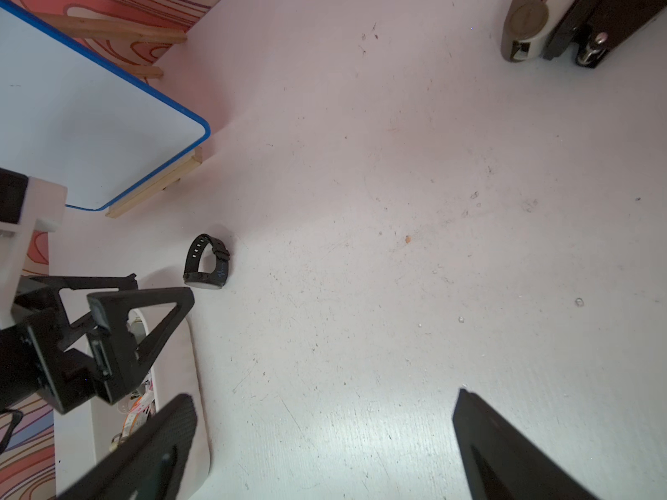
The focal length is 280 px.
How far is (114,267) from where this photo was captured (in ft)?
1.603

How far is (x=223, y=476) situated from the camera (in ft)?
1.138

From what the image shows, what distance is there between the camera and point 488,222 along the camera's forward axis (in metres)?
0.233

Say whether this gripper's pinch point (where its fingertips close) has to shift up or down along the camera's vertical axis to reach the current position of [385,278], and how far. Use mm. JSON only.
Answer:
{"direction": "up", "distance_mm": 25}

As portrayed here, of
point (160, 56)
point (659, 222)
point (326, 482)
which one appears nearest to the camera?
point (659, 222)

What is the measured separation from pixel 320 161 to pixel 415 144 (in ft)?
0.335

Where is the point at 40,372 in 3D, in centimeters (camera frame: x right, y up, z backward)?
(-19.5, -7.6, -18.4)

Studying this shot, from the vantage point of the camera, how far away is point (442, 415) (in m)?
0.241

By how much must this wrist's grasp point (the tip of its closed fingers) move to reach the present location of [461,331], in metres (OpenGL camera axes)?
(0.108, -0.014, -0.142)

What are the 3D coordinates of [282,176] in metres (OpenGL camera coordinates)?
(-0.061, 0.081, -0.332)

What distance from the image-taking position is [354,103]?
0.964 feet

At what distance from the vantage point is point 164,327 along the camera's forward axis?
0.234m

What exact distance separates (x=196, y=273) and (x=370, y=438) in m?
0.256

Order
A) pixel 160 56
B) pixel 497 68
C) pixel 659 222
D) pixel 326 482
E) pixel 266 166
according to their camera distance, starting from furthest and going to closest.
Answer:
pixel 160 56, pixel 266 166, pixel 326 482, pixel 497 68, pixel 659 222

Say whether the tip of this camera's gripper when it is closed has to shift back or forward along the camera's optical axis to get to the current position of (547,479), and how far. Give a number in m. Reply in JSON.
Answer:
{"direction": "back", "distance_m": 0.031}

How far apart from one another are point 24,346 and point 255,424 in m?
0.228

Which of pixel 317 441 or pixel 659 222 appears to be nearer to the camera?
pixel 659 222

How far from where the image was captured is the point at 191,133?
328mm

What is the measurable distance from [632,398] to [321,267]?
253 millimetres

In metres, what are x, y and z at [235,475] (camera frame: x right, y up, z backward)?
(-0.119, -0.255, -0.339)

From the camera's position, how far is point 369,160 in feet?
0.928

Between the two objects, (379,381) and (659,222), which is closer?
(659,222)

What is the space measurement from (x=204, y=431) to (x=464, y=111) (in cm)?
45.2

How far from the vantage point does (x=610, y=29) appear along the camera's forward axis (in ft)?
0.616

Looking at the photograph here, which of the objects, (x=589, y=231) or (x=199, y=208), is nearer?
(x=589, y=231)

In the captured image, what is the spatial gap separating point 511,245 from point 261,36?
370 mm

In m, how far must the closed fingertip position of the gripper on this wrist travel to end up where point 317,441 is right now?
0.241
